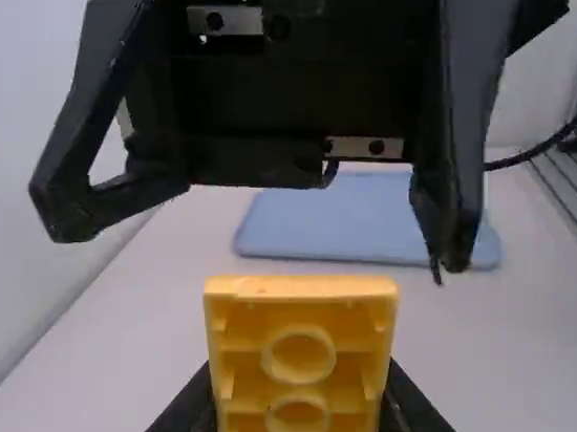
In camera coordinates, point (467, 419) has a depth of thirty-six centimetres.
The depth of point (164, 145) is fourteen centimetres.
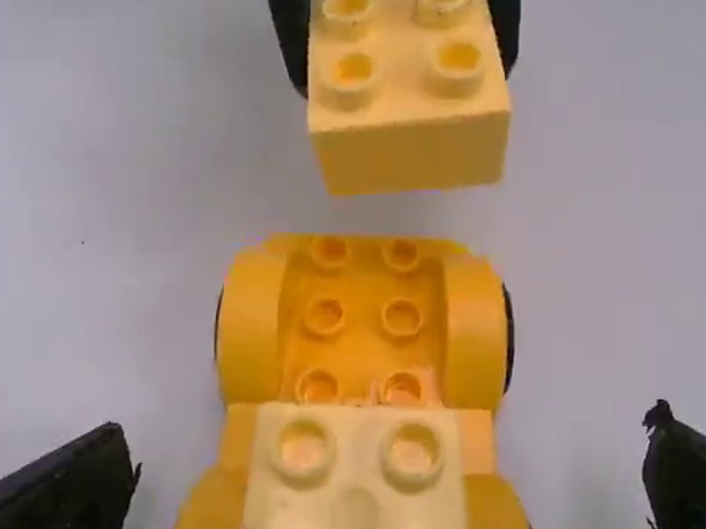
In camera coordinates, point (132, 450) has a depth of twelve centimetres.
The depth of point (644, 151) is seventeen centimetres.
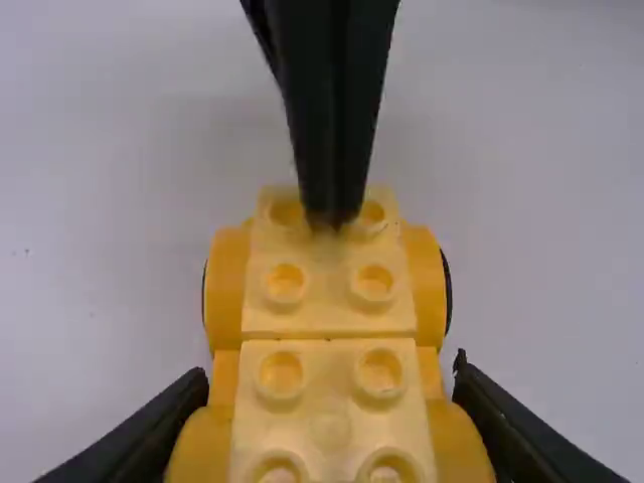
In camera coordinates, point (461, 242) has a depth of fourteen centimetres.
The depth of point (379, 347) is six centimetres.
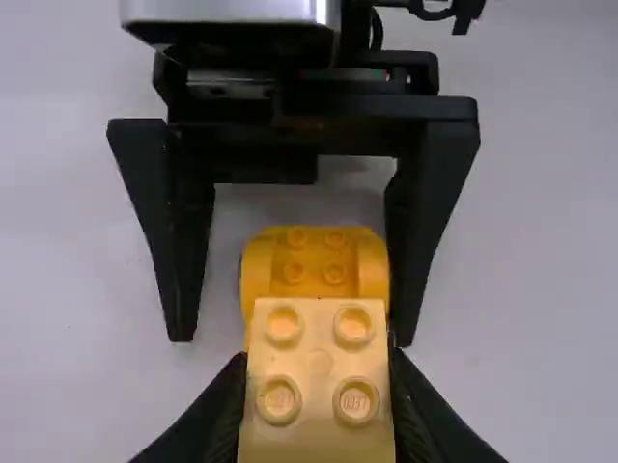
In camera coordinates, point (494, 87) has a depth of twenty-four centimetres.
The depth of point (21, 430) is fourteen centimetres.
